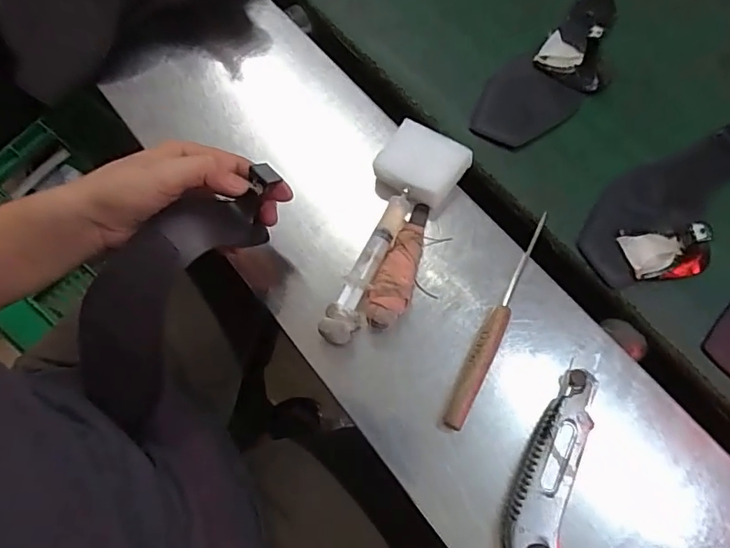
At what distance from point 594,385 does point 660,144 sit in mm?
256

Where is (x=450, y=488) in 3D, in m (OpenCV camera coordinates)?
(0.062, 0.155, 0.360)

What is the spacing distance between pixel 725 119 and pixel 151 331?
0.543 meters

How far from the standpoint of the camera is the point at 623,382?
0.376 meters

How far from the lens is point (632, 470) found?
357 millimetres

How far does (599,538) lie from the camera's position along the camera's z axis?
13.41 inches

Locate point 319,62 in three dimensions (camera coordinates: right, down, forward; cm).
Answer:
(-4.5, -21.0, 49.4)

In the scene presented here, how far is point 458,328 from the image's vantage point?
392mm

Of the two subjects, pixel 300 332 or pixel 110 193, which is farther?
pixel 300 332

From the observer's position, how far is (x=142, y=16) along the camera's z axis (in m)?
0.508

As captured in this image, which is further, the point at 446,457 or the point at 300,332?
the point at 300,332

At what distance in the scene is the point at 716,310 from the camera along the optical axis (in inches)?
16.15

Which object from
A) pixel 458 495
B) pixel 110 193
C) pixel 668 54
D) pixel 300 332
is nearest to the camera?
pixel 110 193

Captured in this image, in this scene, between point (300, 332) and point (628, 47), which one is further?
point (628, 47)

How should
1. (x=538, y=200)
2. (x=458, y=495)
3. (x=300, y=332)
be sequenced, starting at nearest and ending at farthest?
(x=458, y=495), (x=300, y=332), (x=538, y=200)

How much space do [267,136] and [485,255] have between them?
0.238 metres

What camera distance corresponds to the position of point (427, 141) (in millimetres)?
424

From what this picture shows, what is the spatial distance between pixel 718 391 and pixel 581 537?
0.164 meters

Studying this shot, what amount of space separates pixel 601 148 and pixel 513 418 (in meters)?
0.274

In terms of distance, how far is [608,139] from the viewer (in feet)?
1.556

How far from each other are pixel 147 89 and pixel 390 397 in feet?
1.246

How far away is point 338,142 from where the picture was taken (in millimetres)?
474

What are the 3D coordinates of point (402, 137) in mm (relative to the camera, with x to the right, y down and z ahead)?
(33, -118, 431)
